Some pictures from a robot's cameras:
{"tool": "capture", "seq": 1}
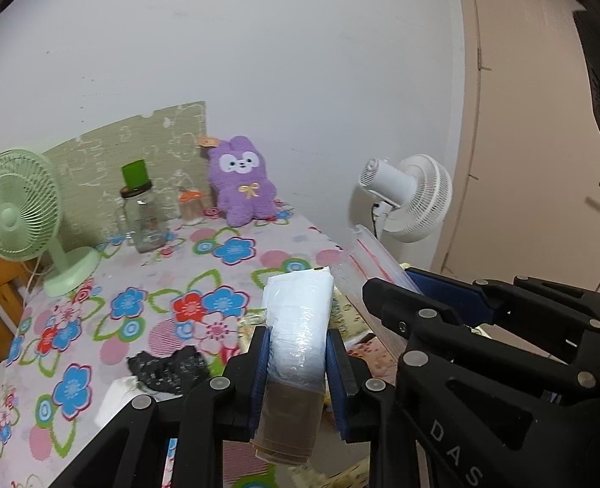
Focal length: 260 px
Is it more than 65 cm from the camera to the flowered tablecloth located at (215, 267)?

no

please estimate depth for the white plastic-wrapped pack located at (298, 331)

11.0 cm

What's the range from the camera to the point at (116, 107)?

42.3 cm

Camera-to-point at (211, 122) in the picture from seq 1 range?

56.1 cm

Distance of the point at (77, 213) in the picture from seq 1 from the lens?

47.2 cm

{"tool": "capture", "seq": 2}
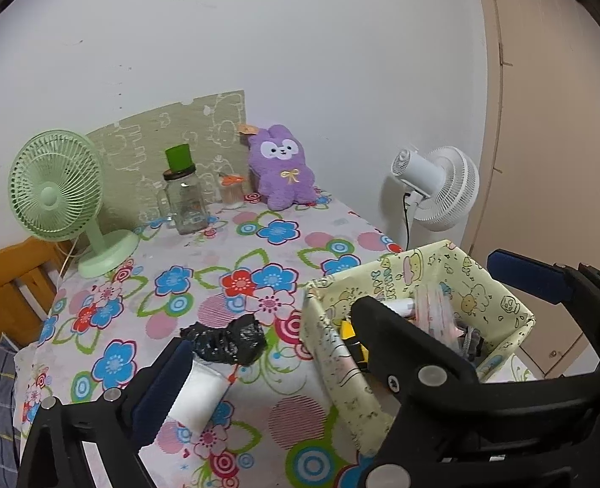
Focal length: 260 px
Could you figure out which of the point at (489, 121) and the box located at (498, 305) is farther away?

the point at (489, 121)

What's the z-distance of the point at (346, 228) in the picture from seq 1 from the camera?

94.1 cm

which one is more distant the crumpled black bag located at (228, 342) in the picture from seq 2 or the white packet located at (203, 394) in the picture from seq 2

the crumpled black bag

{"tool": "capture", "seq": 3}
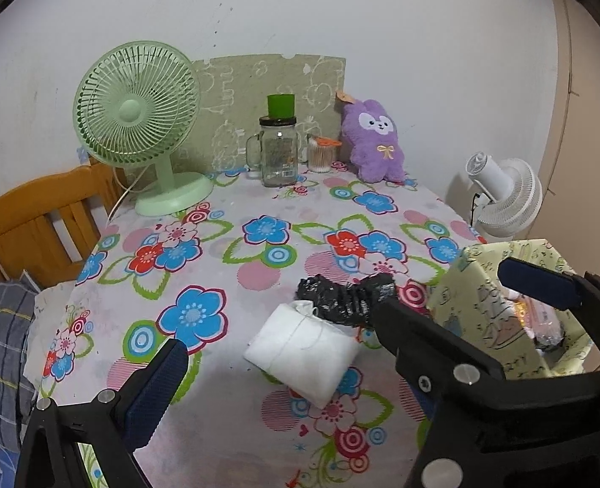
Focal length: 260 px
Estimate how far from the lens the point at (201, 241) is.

37.4 cm

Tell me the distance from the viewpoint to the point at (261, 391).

19.9 cm

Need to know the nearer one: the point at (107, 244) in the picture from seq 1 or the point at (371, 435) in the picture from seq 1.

the point at (371, 435) in the picture from seq 1

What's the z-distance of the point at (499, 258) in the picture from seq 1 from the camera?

90.4 cm

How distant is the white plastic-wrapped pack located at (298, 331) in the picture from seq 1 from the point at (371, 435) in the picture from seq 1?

5.8 cm

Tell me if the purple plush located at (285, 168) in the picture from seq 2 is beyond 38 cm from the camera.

yes

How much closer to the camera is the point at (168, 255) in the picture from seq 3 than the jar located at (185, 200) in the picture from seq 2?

14.5 cm

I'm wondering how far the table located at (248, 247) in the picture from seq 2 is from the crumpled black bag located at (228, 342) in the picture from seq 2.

23.0 cm

